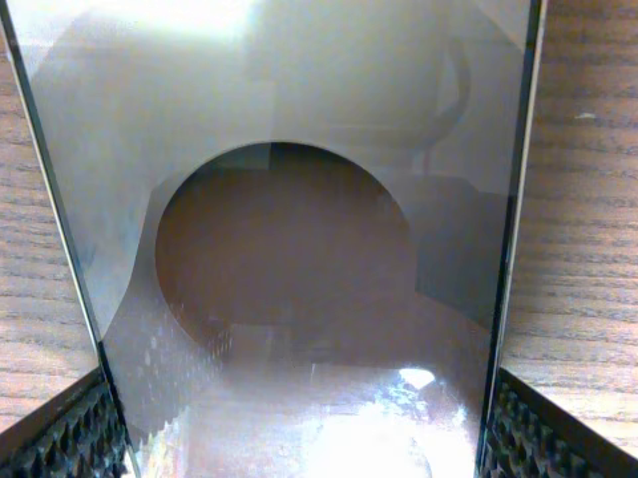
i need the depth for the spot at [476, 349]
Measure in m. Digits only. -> 0.089
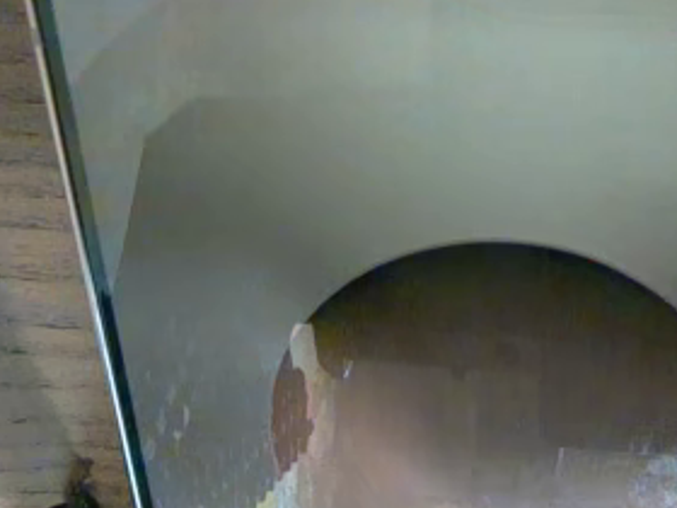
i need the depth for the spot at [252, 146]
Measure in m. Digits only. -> 0.071
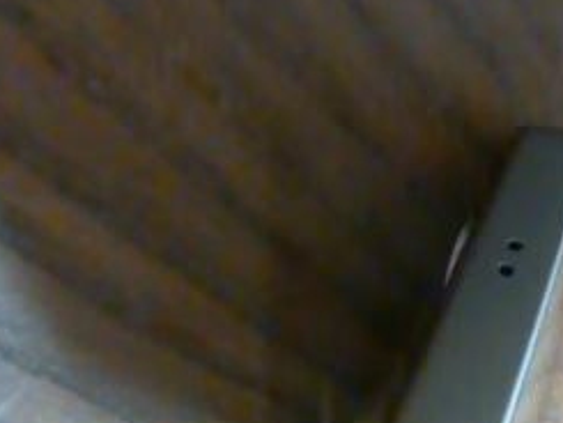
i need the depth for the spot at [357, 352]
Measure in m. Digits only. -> 0.091
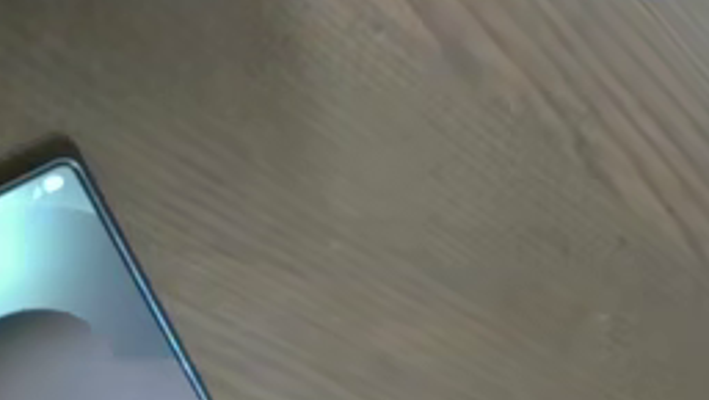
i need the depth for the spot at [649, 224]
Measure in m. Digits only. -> 0.406
